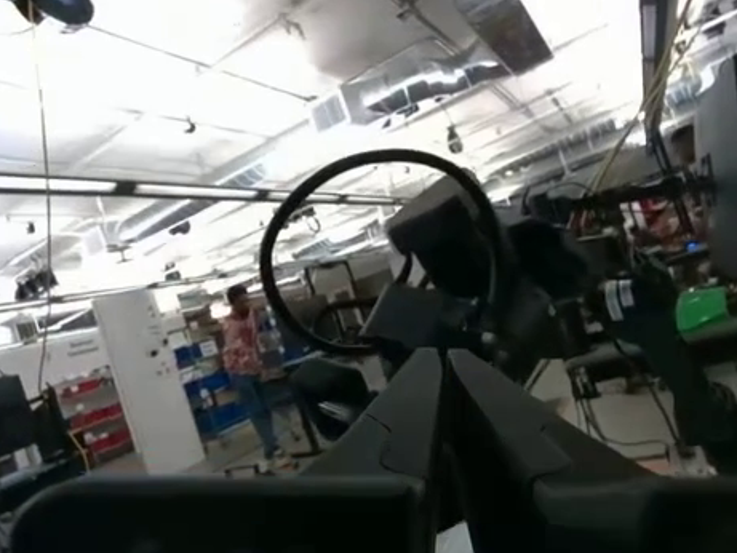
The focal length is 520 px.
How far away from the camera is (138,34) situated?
3.048 m

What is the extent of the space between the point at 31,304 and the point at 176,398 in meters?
1.391

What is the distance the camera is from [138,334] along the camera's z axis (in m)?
4.610

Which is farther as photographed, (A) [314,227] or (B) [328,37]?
(A) [314,227]

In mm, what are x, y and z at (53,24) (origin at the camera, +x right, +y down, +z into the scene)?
(-1573, -1261, 2671)

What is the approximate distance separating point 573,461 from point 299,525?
0.124 feet

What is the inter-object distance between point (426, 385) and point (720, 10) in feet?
18.193

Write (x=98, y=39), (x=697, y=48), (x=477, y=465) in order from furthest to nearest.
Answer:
(x=697, y=48) > (x=98, y=39) > (x=477, y=465)

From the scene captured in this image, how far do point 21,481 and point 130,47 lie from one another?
97.32 inches

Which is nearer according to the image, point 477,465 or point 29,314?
point 477,465

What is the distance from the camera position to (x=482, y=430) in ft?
0.248

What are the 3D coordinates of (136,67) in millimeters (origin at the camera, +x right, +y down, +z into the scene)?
(-1438, -1300, 3300)

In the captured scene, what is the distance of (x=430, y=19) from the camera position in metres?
3.623

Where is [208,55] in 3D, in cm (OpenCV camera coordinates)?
(-102.9, -143.3, 340.9)

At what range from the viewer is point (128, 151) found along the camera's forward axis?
4.130 m

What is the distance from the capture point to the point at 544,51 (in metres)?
3.720

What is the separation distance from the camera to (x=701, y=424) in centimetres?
67.5

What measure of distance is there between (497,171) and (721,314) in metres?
4.058

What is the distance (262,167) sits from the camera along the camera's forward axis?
184.64 inches

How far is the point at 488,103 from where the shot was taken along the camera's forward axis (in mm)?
4741

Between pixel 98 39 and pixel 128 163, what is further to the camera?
pixel 128 163

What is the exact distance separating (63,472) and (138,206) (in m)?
2.364

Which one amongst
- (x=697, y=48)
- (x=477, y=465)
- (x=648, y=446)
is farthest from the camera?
(x=697, y=48)
